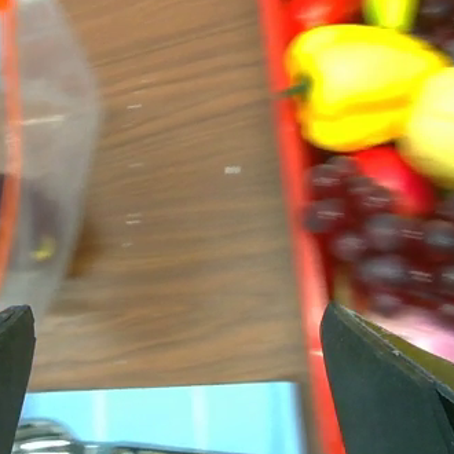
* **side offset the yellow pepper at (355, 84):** Right 10 centimeters.
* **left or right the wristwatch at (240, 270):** Not in the image.
